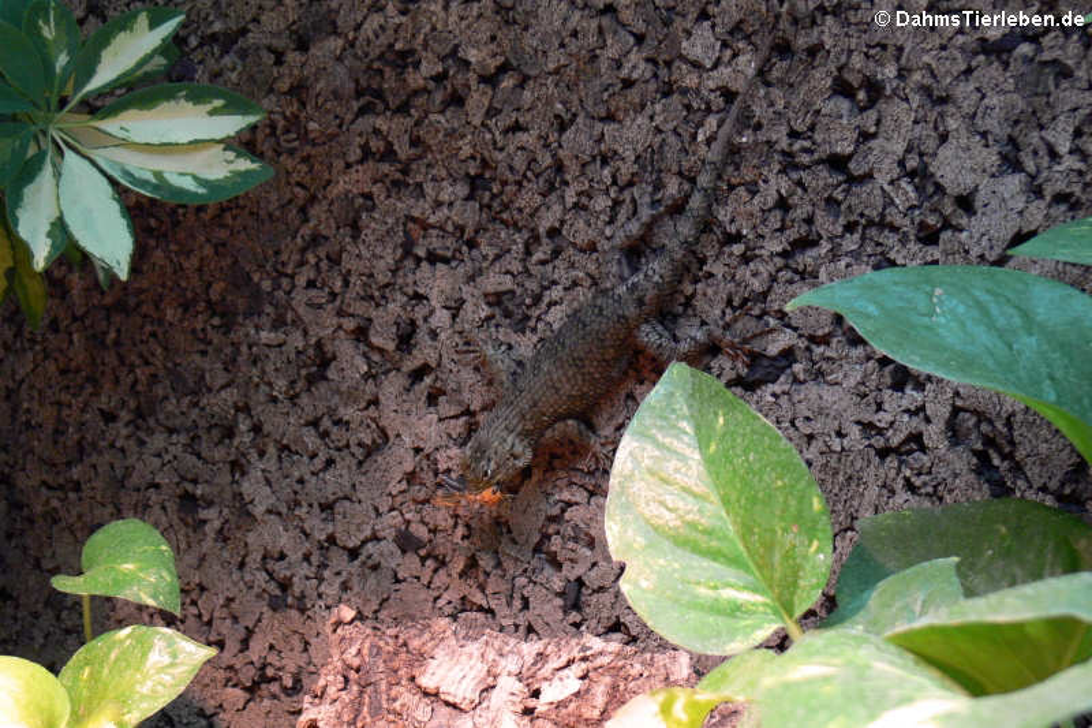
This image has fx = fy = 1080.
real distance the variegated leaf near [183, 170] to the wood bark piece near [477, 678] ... 24.0 centimetres
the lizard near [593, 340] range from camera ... 43.6 centimetres
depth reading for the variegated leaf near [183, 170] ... 44.5 centimetres
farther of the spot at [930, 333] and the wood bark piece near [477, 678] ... the wood bark piece near [477, 678]
